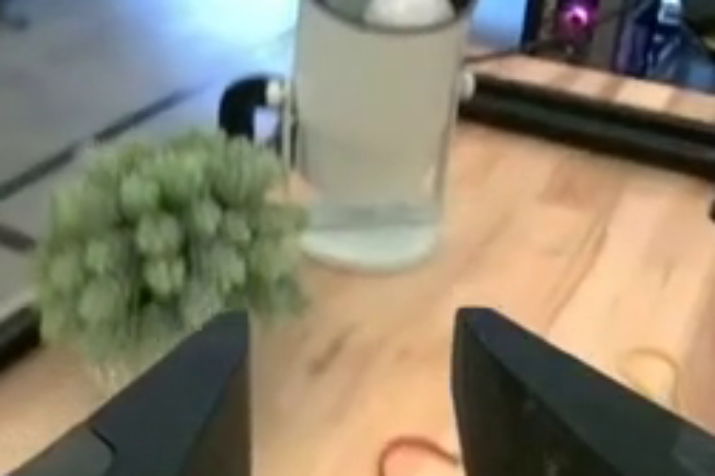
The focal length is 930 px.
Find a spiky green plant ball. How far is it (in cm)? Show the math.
Position in the image: (166, 252)
Edge pixels: (38, 299), (278, 195)
Size in pixels = sqrt((278 - 38)^2 + (299 - 195)^2) = 262 px
True size ≈ 12.7 cm
Depth = focal length * true size / size in pixels = 930 * 12.7 / 262 = 45.1 cm
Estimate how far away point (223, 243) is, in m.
0.438
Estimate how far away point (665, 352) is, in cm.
54.0
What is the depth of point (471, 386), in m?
0.098
